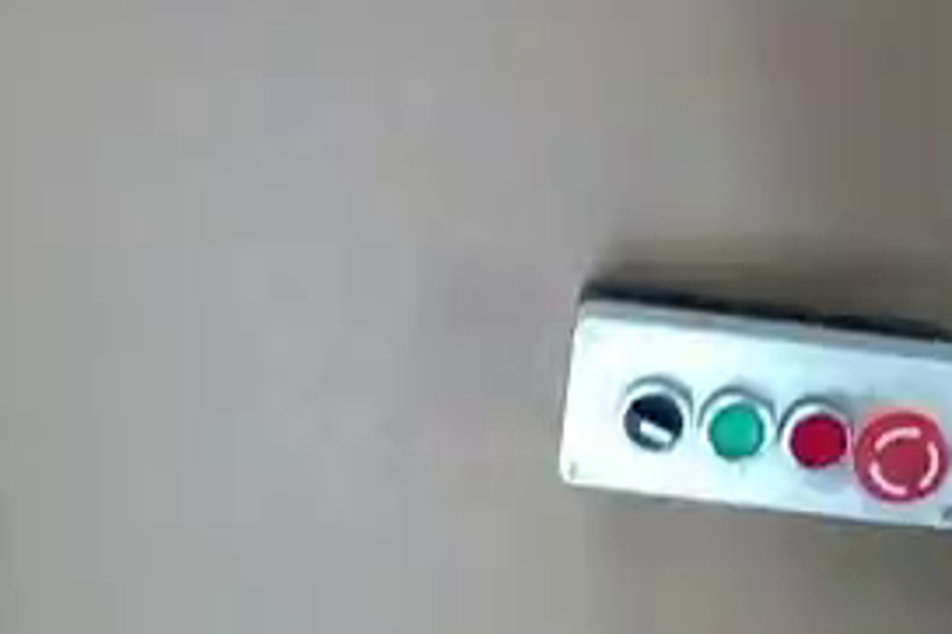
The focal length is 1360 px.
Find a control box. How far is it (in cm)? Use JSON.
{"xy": [726, 404], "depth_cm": 54.7}
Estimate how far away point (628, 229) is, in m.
0.608
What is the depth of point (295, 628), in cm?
64.7
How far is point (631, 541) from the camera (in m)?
0.639
